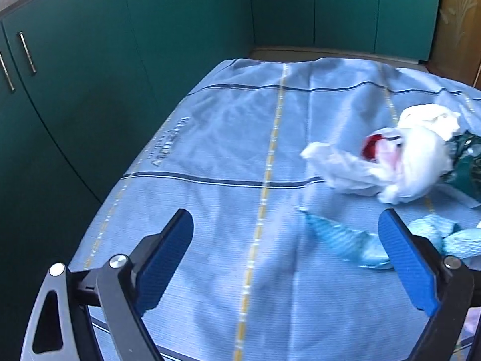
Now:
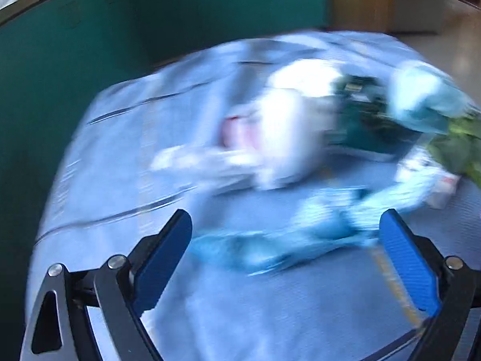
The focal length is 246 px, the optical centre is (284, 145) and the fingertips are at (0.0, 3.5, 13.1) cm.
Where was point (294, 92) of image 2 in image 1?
[434, 134]
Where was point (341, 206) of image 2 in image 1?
[443, 233]
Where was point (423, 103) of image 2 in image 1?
out of view
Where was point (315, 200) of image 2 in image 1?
[426, 222]
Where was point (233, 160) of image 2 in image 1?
[373, 171]
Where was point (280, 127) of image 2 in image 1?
[420, 158]
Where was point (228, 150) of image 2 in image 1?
[370, 162]
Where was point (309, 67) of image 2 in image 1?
[437, 112]
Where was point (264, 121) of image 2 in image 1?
[407, 149]
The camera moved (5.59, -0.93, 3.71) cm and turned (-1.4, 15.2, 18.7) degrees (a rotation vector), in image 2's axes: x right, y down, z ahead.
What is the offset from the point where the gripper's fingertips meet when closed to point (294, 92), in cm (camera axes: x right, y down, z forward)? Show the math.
In image 1: (434, 134)
Lens distortion: too large to triangulate
Estimated depth ≈ 15.9 cm
Right of the camera = (x − centre x) × depth / focal length = (294 − 284) × 15.9 / 246 = 0.6 cm
Down from the camera = (y − centre y) × depth / focal length = (92 − 145) × 15.9 / 246 = -3.4 cm
From the fingertips = (right, down, depth) − fingertips = (0.6, -3.4, 15.9) − (0.0, 3.5, 13.1) = (0.6, -6.9, 2.8) cm
Between the fingers? no
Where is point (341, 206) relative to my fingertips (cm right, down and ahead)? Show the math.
In image 1: (443, 233)
Lens distortion: too large to triangulate
Estimated depth ≈ 13.9 cm
Right of the camera ≈ 3.4 cm
Down from the camera ≈ 3.6 cm
From the fingertips = (right, down, depth) − fingertips = (3.4, 3.6, 13.9) − (0.0, 3.5, 13.1) = (3.4, 0.1, 0.8) cm
Between the fingers? maybe
